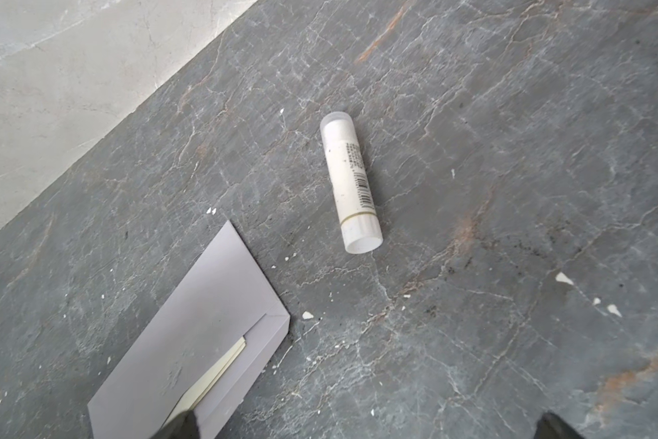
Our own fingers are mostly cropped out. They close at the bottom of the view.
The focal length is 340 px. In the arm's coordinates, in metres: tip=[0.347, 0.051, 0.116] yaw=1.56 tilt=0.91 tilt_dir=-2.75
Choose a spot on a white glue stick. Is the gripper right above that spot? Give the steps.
White glue stick: at (351, 182)
Where the gripper would land: (452, 395)
Offset right in the image ≈ -0.050 m
Offset up in the image ≈ 0.121 m
Image right, in the arm's axes = (cos(yaw), sin(yaw)) = (cos(1.56), sin(1.56)) = (0.011, 1.000)
Image up, in the arm's axes = (-sin(yaw), cos(yaw)) = (-1.000, 0.011)
Move = offset right × image right + offset up × image up = -0.050 × (0.011, 1.000) + 0.121 × (-1.000, 0.011) = (-0.122, -0.049) m
New position = tip + move = (0.347, 0.051) + (-0.122, -0.049) = (0.225, 0.002) m
Length of the move = √((-0.122)² + (-0.049)²) = 0.131 m
Lined up (within 0.02 m)? 0.131 ≥ 0.02, so no
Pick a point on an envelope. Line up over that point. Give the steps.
Envelope: at (199, 329)
Where the gripper would land: (452, 395)
Offset right in the image ≈ -0.204 m
Offset up in the image ≈ 0.043 m
Image right, in the arm's axes = (cos(yaw), sin(yaw)) = (cos(1.56), sin(1.56)) = (0.011, 1.000)
Image up, in the arm's axes = (-sin(yaw), cos(yaw)) = (-1.000, 0.011)
Move = offset right × image right + offset up × image up = -0.204 × (0.011, 1.000) + 0.043 × (-1.000, 0.011) = (-0.045, -0.204) m
New position = tip + move = (0.347, 0.051) + (-0.045, -0.204) = (0.302, -0.153) m
Length of the move = √((-0.045)² + (-0.204)²) = 0.209 m
Already lined up (within 0.02 m)? 0.209 ≥ 0.02, so no
